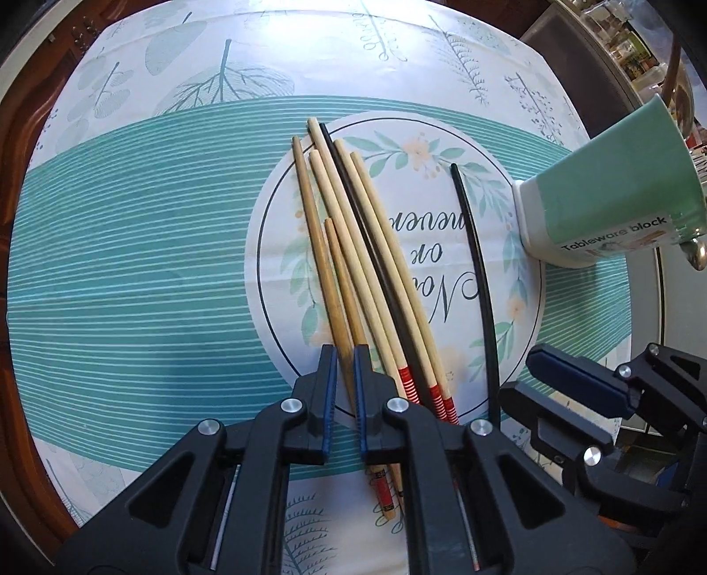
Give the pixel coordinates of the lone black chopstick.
481,274
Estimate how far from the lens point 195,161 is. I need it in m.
0.129m.
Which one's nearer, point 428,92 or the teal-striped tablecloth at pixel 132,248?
The teal-striped tablecloth at pixel 132,248.
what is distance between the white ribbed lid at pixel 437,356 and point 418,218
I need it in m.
Not found.
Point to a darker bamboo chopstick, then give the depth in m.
324,270, 0.134m
